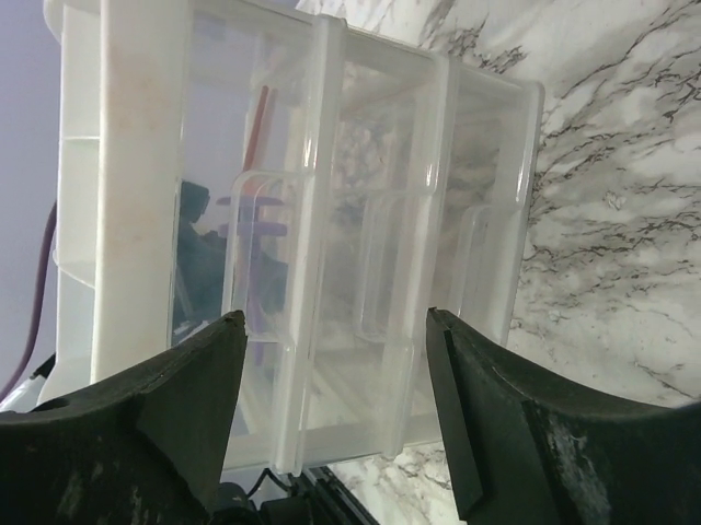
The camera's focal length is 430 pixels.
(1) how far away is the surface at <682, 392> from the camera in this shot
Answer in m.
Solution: 0.179 meters
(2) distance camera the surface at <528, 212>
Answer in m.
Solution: 0.259 meters
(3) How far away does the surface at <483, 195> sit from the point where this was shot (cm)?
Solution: 29.1 centimeters
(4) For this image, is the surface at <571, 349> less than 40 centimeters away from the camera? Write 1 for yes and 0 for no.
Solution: 1
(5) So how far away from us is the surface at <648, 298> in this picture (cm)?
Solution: 19.3 centimeters
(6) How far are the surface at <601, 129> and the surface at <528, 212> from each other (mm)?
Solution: 60 millimeters
